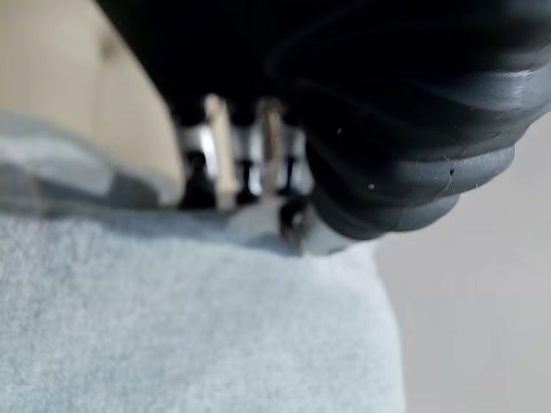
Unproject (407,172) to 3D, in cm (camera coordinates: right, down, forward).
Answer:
(2.9, -1.1, 6.1)

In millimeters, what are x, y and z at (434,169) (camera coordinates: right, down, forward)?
(35, -12, 61)

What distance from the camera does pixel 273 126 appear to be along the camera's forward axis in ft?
0.404

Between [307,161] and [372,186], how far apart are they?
0.070 feet

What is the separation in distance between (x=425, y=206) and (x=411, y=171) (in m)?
0.013

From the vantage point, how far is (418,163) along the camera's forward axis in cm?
6.0

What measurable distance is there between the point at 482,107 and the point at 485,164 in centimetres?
1.9

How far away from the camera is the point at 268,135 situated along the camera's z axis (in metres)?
0.125

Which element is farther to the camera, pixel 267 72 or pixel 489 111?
pixel 267 72

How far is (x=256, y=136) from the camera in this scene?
0.118 m

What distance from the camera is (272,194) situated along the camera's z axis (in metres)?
0.124

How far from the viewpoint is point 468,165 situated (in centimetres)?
6.2

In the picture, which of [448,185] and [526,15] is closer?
[526,15]

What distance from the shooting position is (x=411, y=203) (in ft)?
0.219

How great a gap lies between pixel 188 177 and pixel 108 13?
0.056 metres

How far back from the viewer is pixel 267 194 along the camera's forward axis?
0.411ft

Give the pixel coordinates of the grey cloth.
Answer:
(172, 317)
